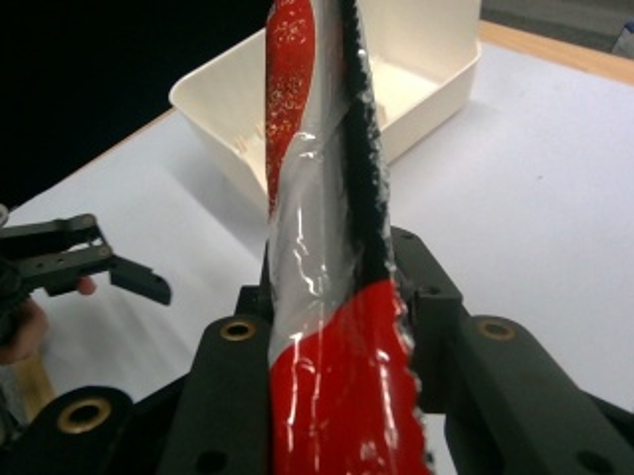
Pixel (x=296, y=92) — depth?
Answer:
9.3 cm
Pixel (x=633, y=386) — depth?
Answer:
24.0 cm
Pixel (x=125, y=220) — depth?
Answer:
39.6 cm
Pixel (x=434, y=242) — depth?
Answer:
31.6 cm
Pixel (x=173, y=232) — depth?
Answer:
37.3 cm
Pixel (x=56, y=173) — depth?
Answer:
123.2 cm
